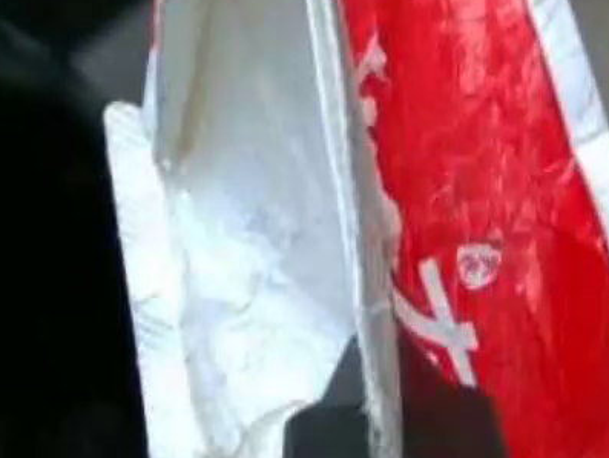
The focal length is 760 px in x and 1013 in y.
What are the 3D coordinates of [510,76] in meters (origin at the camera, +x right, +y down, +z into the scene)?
(0.038, -0.021, 0.138)

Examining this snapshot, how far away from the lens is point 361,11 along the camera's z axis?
0.14m

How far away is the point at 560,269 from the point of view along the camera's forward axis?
13.2 cm

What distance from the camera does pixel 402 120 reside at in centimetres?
13.9

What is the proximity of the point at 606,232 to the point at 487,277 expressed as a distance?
0.86 inches

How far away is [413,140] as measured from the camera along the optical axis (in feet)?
0.45

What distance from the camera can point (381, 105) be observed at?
0.457ft

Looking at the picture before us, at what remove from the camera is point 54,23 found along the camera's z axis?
2.794 ft

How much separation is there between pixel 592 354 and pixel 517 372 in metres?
0.01

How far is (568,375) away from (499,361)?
0.01 metres

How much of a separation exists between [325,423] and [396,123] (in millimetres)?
50

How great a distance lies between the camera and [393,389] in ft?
0.34

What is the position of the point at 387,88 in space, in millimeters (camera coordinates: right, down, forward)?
(15, -19, 140)

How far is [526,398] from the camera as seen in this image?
0.13 meters

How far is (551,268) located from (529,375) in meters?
0.01

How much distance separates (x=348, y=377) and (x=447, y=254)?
0.03 metres

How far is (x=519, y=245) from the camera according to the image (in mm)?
134

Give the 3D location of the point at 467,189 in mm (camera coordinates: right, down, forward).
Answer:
(29, -5, 136)
